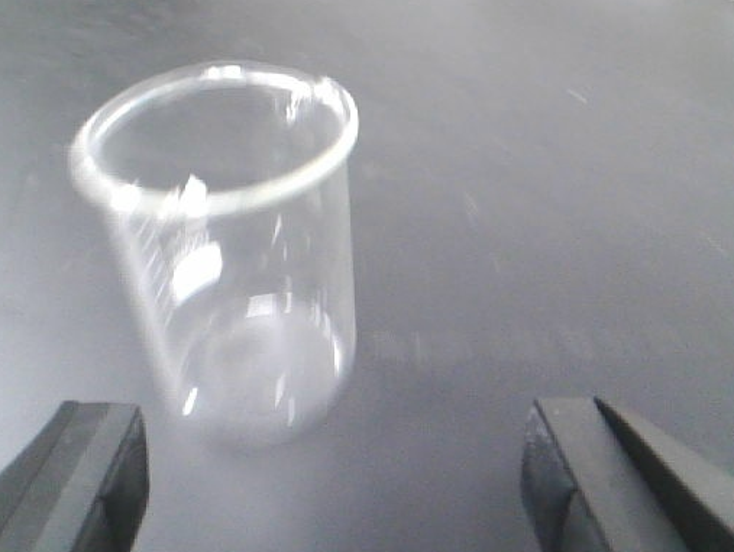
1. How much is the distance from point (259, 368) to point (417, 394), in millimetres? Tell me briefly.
Straight-line distance, point (259, 368) to point (417, 394): 44 millimetres.
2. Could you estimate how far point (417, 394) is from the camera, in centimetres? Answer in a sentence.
Along the camera's viewing axis, point (417, 394) is 19.7 centimetres out.
